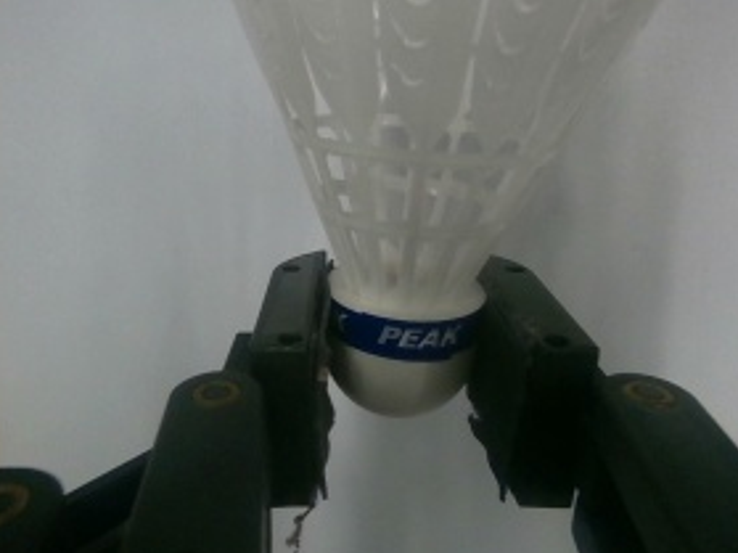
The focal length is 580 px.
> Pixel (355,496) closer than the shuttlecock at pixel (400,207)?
Nope.
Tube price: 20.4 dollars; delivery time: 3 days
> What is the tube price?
20.4 dollars
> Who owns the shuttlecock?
I can't tell from the photo.
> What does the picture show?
A dark two-fingered gripper holds a white shuttlecock by its base, which has a blue band reading PEAK, against a plain pale background.
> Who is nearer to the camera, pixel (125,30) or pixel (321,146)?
The closer one is pixel (321,146).
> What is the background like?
A plain, pale grey surface.
